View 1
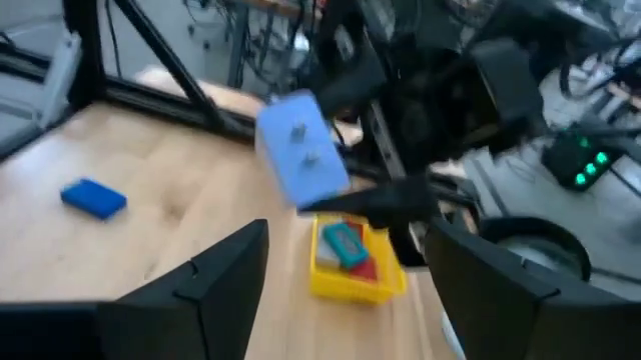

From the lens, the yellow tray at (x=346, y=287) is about thirty-seven centimetres away.
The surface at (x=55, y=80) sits forty-eight centimetres from the camera.
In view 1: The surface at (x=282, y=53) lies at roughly two hundred ninety centimetres from the camera.
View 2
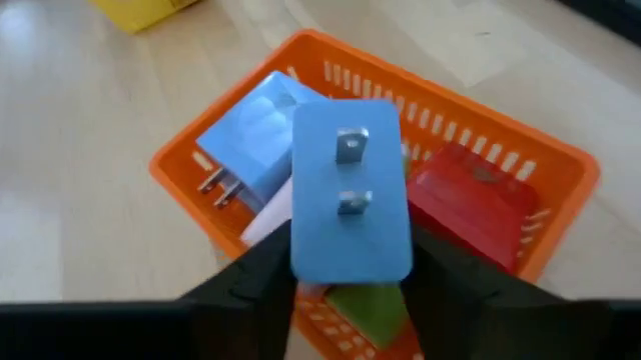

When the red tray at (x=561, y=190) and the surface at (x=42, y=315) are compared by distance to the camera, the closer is the surface at (x=42, y=315).
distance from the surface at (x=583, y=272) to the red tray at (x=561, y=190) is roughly six centimetres
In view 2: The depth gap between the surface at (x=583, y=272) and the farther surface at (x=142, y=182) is seven centimetres.
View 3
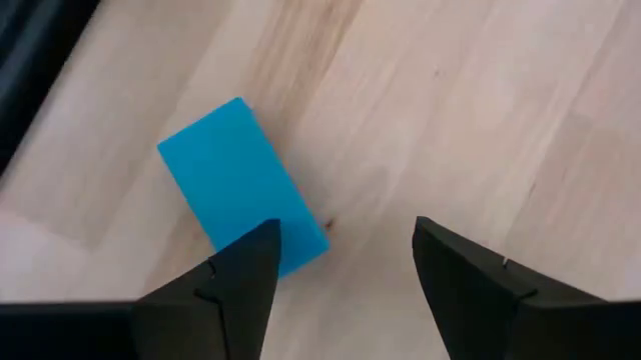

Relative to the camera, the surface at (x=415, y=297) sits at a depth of thirteen centimetres.
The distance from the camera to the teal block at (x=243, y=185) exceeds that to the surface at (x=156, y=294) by five centimetres.
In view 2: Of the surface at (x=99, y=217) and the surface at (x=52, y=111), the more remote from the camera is the surface at (x=52, y=111).
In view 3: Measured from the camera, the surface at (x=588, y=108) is thirteen centimetres away.
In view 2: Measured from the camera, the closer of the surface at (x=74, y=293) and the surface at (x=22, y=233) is the surface at (x=74, y=293).
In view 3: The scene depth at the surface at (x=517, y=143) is thirteen centimetres.
